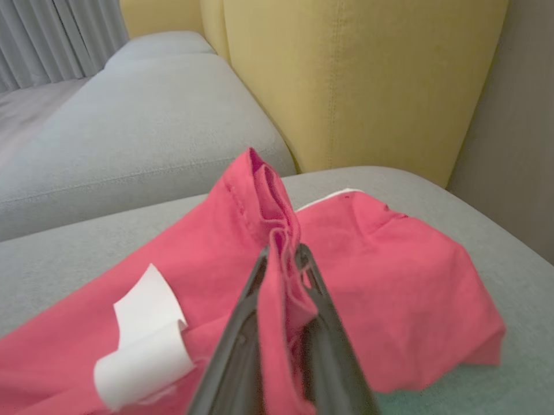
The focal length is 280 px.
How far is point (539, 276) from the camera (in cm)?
22.2
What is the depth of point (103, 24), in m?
2.615
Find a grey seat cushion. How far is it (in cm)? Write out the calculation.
Position in the image: (139, 143)
Edge pixels: (7, 165), (258, 107)
Size in pixels = √((258 - 7)² + (165 - 107)²) = 258 px
Actual size ≈ 49.5 cm
Distance = focal length · actual size / size in pixels = 280 · 49.5 / 258 = 53.7 cm
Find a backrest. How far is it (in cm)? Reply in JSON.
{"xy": [362, 71], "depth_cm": 39.7}
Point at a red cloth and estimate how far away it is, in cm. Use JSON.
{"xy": [421, 320], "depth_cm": 15.0}
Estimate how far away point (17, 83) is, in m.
2.669
